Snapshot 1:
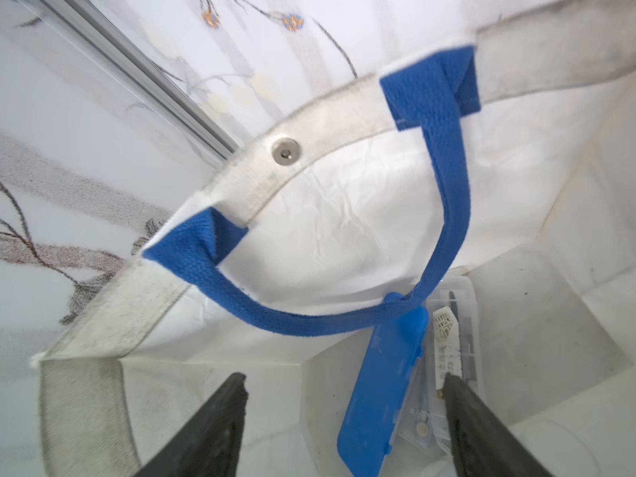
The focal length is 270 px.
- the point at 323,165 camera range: 15 cm
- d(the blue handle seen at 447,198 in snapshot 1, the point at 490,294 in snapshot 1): 16 cm
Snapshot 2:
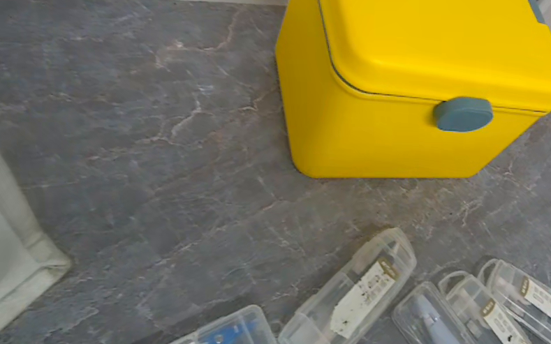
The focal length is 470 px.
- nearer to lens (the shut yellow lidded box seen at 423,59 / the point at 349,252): The shut yellow lidded box seen at 423,59
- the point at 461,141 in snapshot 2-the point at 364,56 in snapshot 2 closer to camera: The point at 364,56 in snapshot 2
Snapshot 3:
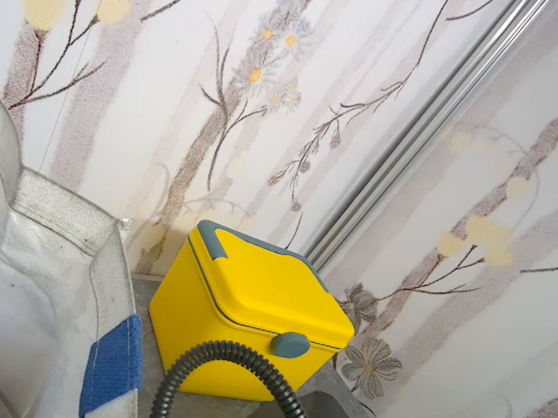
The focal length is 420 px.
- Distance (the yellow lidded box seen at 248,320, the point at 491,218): 49 cm
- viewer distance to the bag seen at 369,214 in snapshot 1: 19 cm
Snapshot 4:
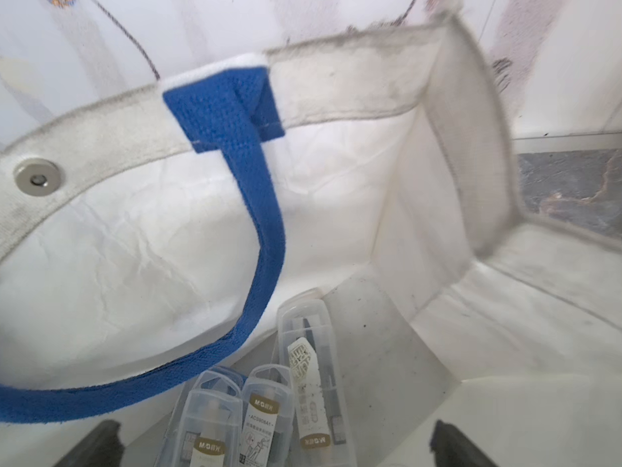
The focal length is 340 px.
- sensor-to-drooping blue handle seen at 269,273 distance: 20 cm
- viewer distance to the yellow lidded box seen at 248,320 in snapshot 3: 44 cm
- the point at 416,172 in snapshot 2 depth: 42 cm
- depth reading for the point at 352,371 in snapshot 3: 83 cm
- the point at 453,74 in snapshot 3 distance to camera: 84 cm
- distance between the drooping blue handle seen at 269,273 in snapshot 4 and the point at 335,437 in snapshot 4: 13 cm
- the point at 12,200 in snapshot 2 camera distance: 27 cm
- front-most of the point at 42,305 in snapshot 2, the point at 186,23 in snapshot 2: The point at 42,305 in snapshot 2
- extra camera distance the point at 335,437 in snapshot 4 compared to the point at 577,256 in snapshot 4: 15 cm
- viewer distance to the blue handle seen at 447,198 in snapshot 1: 14 cm
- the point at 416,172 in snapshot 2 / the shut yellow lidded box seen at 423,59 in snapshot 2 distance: 14 cm
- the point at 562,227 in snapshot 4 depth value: 9 cm
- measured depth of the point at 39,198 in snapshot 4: 12 cm
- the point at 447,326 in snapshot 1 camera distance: 23 cm
